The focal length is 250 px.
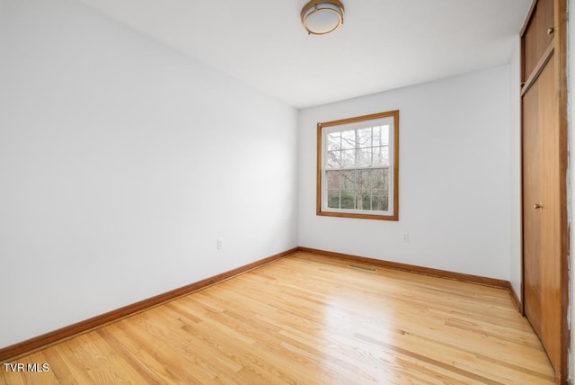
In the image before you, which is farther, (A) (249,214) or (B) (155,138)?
(A) (249,214)

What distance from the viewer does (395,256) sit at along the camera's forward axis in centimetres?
364

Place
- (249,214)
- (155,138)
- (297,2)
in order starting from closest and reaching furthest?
(297,2) < (155,138) < (249,214)

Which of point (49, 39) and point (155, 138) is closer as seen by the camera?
point (49, 39)

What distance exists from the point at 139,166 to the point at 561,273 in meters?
3.16

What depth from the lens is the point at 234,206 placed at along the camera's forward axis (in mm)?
3355

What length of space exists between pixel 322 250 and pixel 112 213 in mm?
3158

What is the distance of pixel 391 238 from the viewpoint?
3680mm

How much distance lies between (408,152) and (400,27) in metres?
1.74

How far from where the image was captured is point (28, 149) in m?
1.76

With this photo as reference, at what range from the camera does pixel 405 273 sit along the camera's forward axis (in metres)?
3.41

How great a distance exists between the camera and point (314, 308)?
7.88 feet

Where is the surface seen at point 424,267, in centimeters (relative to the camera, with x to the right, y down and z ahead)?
(188, 103, 341)

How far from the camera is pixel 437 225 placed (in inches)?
132

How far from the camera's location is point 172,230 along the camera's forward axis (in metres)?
2.63

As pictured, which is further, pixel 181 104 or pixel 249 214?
pixel 249 214

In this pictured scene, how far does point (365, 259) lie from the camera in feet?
12.7

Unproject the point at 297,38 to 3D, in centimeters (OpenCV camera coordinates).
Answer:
(10, -152, 244)

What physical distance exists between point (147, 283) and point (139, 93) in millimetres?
1842

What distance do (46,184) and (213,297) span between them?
1.75 m

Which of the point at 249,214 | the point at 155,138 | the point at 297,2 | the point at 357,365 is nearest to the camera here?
the point at 357,365

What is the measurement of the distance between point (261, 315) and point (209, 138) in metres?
2.05

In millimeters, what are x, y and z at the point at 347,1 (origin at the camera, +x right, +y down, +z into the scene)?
(472, -1508, 1959)
